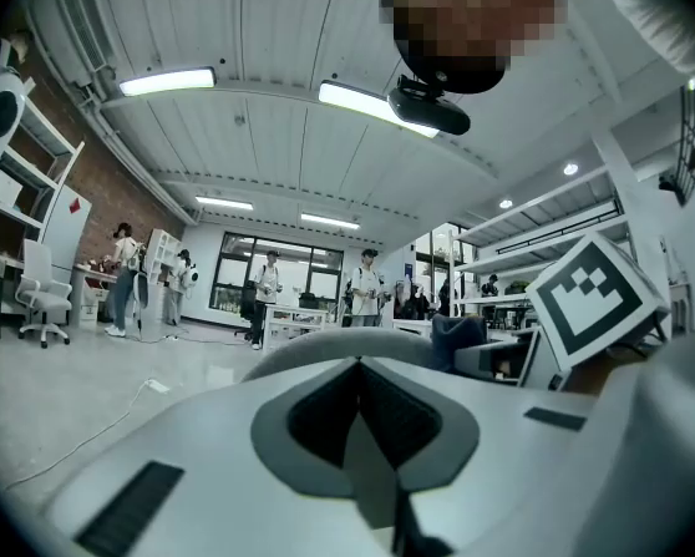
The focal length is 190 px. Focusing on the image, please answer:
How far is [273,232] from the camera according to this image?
489.7 centimetres

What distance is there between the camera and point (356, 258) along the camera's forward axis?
5420mm

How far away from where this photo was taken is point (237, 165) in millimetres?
2653

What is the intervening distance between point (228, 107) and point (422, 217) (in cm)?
403.4

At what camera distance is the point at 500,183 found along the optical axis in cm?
214.0

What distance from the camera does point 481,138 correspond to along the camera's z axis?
5.441 feet

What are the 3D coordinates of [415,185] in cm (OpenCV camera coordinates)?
(114.3, -157.3, 283.4)

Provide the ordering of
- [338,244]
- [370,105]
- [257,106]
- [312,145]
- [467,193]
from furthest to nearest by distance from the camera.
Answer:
[338,244], [467,193], [312,145], [257,106], [370,105]

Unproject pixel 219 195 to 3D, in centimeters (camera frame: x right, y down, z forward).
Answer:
(-286.9, -181.6, 352.3)

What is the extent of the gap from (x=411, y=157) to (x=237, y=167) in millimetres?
2886

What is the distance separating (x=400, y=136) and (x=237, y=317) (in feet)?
16.886

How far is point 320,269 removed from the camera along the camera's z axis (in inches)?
203.88

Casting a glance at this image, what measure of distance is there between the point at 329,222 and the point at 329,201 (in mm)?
438

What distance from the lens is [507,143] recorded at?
1.587 metres

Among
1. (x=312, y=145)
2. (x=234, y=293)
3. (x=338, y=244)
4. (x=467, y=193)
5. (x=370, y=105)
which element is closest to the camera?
(x=370, y=105)

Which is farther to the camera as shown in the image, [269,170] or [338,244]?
[338,244]

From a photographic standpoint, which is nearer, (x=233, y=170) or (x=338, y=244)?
(x=233, y=170)

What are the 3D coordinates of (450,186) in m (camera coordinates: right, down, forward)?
(1.721, -1.533, 2.683)

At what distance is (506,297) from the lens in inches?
58.95

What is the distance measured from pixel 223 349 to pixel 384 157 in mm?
3768

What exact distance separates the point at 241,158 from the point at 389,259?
4593 mm

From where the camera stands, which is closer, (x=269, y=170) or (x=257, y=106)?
(x=257, y=106)

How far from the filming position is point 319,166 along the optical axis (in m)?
2.663
